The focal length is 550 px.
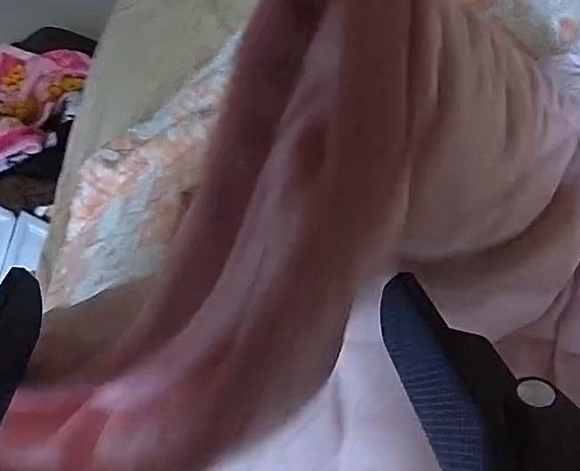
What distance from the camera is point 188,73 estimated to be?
809 mm

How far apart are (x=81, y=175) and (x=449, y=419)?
2.626 ft

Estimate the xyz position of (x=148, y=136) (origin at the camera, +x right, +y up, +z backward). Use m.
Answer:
(-0.204, 0.141, -0.764)

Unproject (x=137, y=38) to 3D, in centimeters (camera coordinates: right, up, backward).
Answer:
(-33.3, 43.2, -112.2)

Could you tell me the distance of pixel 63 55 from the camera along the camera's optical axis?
2081 mm

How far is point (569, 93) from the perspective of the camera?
28.3 centimetres

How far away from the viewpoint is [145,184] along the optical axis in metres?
0.743

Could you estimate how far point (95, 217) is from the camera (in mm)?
828

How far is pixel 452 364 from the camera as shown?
85mm

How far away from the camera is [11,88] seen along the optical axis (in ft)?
6.890

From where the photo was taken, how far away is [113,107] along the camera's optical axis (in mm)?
1036

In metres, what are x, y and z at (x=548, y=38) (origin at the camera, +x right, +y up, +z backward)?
(0.179, 0.123, -0.326)

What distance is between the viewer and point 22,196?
5.525 ft
